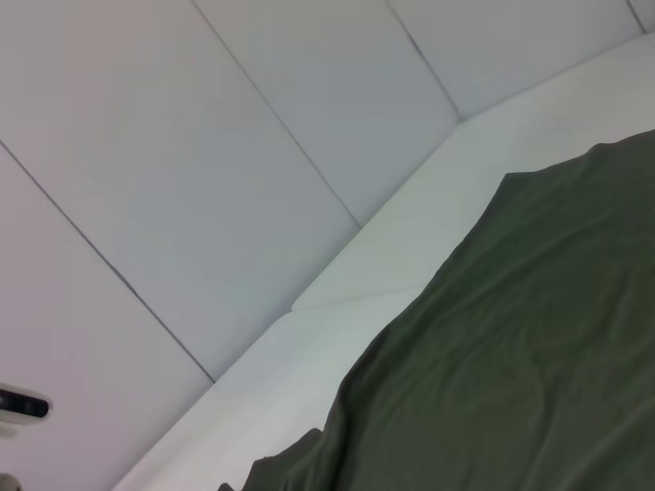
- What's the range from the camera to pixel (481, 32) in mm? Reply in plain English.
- Around 1098mm.
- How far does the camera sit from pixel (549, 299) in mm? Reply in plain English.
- That's 504mm.
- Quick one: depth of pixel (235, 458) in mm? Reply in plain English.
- Estimated at 658mm.
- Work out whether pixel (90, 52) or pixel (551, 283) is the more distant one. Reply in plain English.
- Pixel (90, 52) sits farther back.
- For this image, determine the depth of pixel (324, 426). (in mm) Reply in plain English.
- The camera is 565mm from pixel (324, 426).
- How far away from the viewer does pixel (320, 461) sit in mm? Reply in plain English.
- About 515mm.
